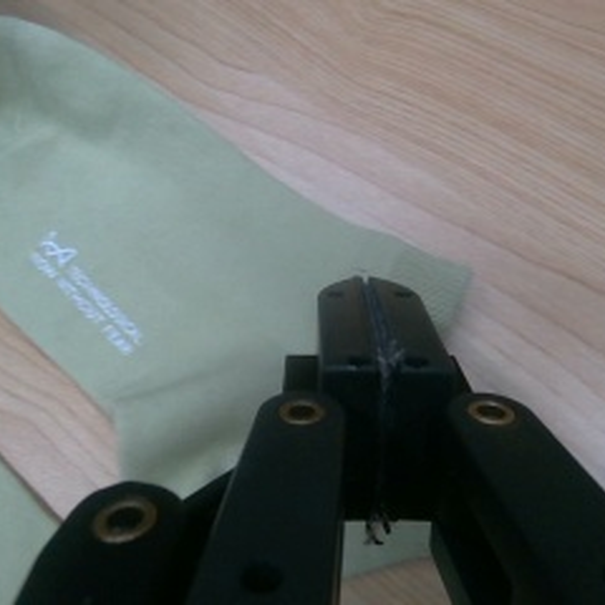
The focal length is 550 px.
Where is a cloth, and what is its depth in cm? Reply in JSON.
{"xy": [152, 258], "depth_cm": 15.3}
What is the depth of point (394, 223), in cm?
15.3
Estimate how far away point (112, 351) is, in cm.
14.3
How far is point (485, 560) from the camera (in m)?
0.063
